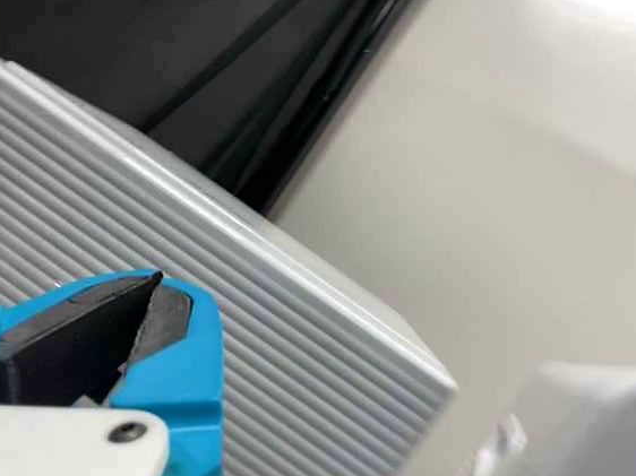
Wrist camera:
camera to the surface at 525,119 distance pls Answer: Approximately 81.3 cm
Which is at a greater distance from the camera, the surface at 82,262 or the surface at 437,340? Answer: The surface at 437,340
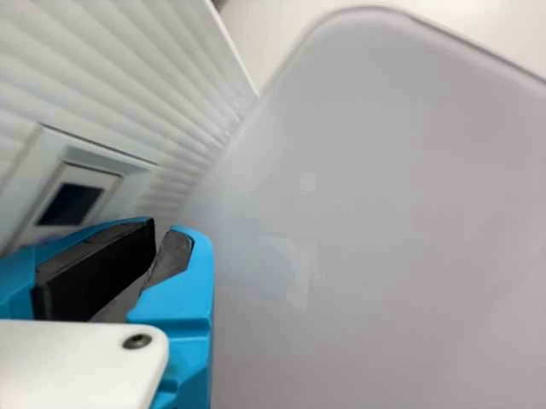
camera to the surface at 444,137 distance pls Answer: Approximately 19.4 cm
